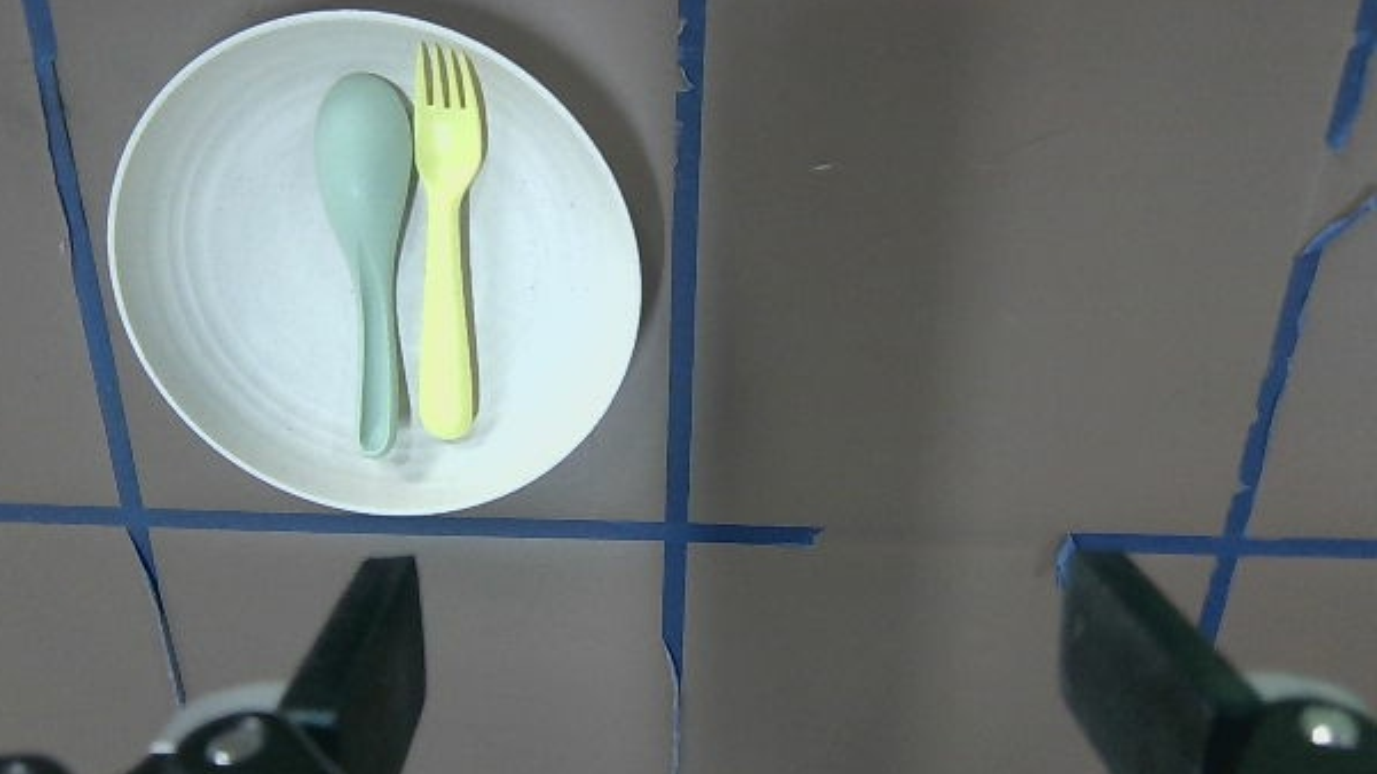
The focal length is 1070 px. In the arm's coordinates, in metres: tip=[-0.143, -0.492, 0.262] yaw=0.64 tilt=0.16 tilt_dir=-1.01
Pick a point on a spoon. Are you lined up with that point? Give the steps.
Spoon: at (370, 230)
Going straight down, the gripper lands at: (716, 171)
Offset right in the picture ≈ -0.128 m
Offset up in the picture ≈ -0.016 m
Picture right, in the arm's axes = (cos(yaw), sin(yaw)) = (cos(0.64), sin(0.64)) = (0.802, 0.597)
Picture up, in the arm's axes = (-sin(yaw), cos(yaw)) = (-0.597, 0.802)
Move = offset right * picture right + offset up * picture up = -0.128 * (0.802, 0.597) + (-0.016) * (-0.597, 0.802) = (-0.093, -0.089) m
Target = tip + move = (-0.143, -0.492) + (-0.093, -0.089) = (-0.236, -0.581) m
Distance to move = sqrt((-0.093)^2 + (-0.089)^2) = 0.129 m
Lined up (within 0.02 m)? 0.129 >= 0.02, so no
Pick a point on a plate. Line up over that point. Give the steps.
Plate: at (232, 273)
Going straight down, the gripper lands at: (716, 171)
Offset right in the picture ≈ -0.188 m
Offset up in the picture ≈ -0.037 m
Picture right, in the arm's axes = (cos(yaw), sin(yaw)) = (cos(0.64), sin(0.64)) = (0.802, 0.597)
Picture up, in the arm's axes = (-sin(yaw), cos(yaw)) = (-0.597, 0.802)
Move = offset right * picture right + offset up * picture up = -0.188 * (0.802, 0.597) + (-0.037) * (-0.597, 0.802) = (-0.129, -0.142) m
Target = tip + move = (-0.143, -0.492) + (-0.129, -0.142) = (-0.272, -0.634) m
Distance to move = sqrt((-0.129)^2 + (-0.142)^2) = 0.192 m
Lined up already (within 0.02 m)? 0.192 >= 0.02, so no
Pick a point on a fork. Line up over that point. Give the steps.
Fork: at (443, 273)
Going straight down, the gripper lands at: (716, 171)
Offset right in the picture ≈ -0.103 m
Offset up in the picture ≈ -0.035 m
Picture right, in the arm's axes = (cos(yaw), sin(yaw)) = (cos(0.64), sin(0.64)) = (0.802, 0.597)
Picture up, in the arm's axes = (-sin(yaw), cos(yaw)) = (-0.597, 0.802)
Move = offset right * picture right + offset up * picture up = -0.103 * (0.802, 0.597) + (-0.035) * (-0.597, 0.802) = (-0.062, -0.090) m
Target = tip + move = (-0.143, -0.492) + (-0.062, -0.090) = (-0.205, -0.582) m
Distance to move = sqrt((-0.062)^2 + (-0.090)^2) = 0.109 m
Lined up already (within 0.02 m)? 0.109 >= 0.02, so no
